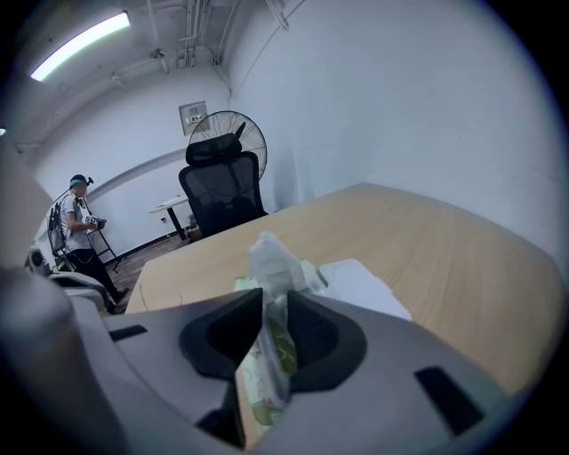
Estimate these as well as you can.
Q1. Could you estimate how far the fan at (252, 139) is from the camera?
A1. 987 millimetres

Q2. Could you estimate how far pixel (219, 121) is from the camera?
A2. 910 millimetres

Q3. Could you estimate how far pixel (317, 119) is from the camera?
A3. 728 millimetres

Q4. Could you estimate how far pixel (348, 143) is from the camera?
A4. 634 millimetres

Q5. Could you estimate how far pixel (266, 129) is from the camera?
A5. 1298 millimetres

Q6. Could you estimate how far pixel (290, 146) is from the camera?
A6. 1085 millimetres

